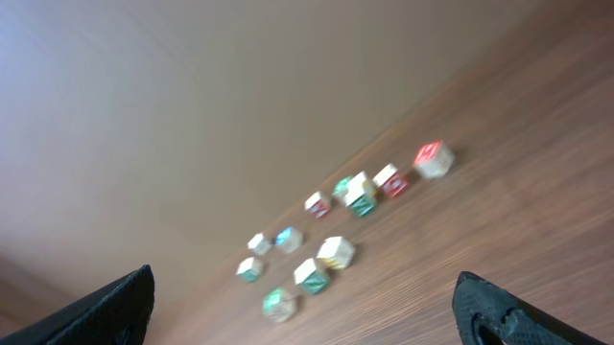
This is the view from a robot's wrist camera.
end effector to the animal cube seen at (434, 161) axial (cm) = 28.1
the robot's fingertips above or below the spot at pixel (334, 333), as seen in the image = above
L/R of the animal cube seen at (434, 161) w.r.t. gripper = right
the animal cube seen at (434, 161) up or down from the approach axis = down
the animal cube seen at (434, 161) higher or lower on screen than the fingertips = higher
